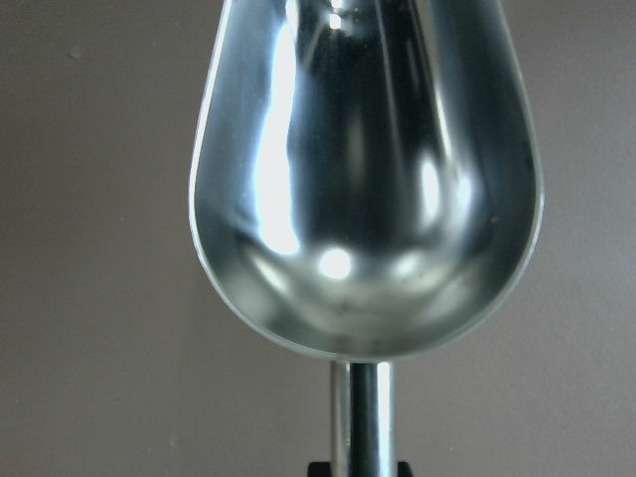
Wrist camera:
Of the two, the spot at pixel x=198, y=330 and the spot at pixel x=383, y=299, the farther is the spot at pixel x=198, y=330.
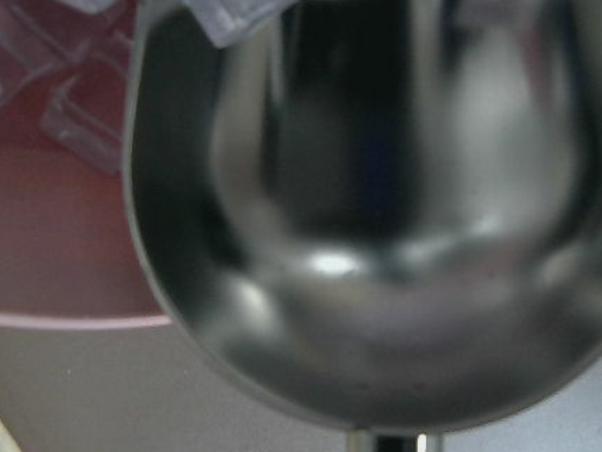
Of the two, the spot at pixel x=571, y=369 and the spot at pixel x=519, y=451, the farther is the spot at pixel x=519, y=451.
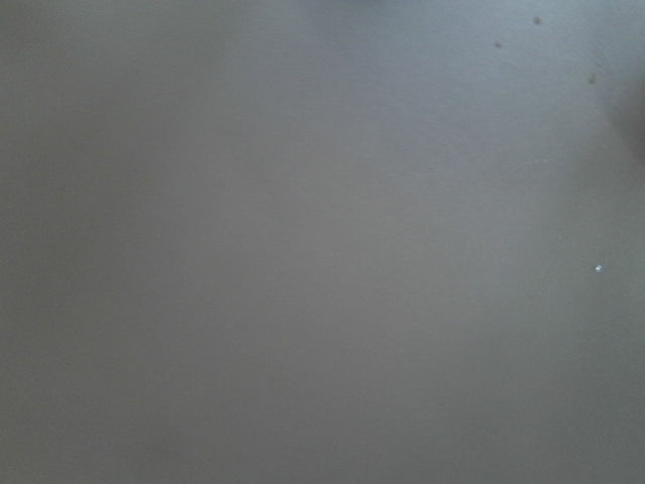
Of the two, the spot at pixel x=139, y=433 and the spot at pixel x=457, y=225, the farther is the spot at pixel x=457, y=225.
